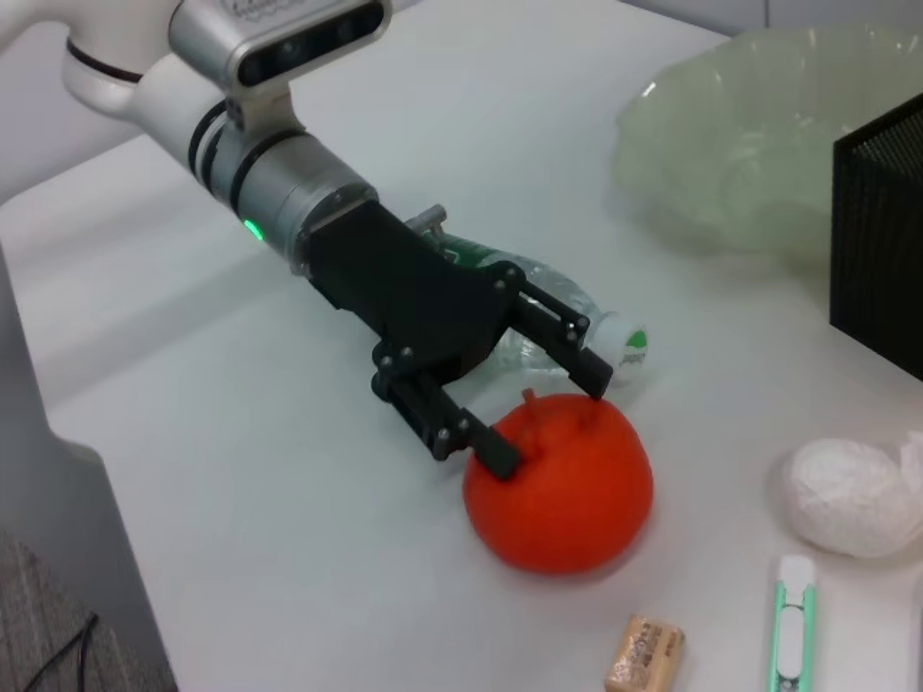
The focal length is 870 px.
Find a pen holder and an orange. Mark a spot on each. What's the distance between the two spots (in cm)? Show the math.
Pen holder: pixel (876, 255), depth ≈ 40.8 cm
Orange: pixel (574, 503), depth ≈ 36.8 cm
Gap in the image plane ≈ 18.0 cm
Depth gap = 40.8 - 36.8 = 4.0 cm
Total distance = √(gap in the image plane² + depth gap²) = √(18.0² + 4.0²) = 18.4 cm
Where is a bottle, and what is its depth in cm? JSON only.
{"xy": [616, 339], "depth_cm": 44.0}
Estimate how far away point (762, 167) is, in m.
0.59
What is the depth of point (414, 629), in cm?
39.7
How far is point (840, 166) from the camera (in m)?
0.40
